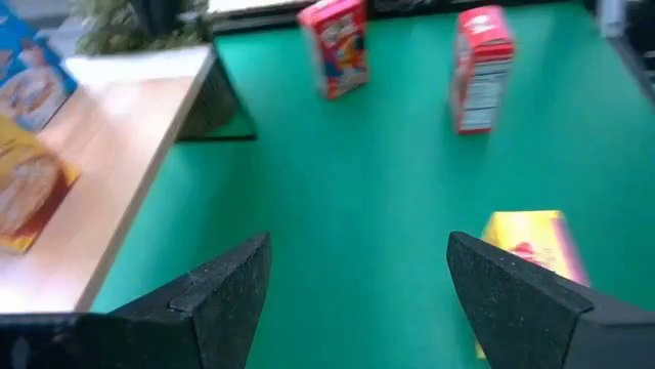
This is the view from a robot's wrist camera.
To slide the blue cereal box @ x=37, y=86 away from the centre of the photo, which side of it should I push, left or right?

right

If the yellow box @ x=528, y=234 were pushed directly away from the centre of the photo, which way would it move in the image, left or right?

right

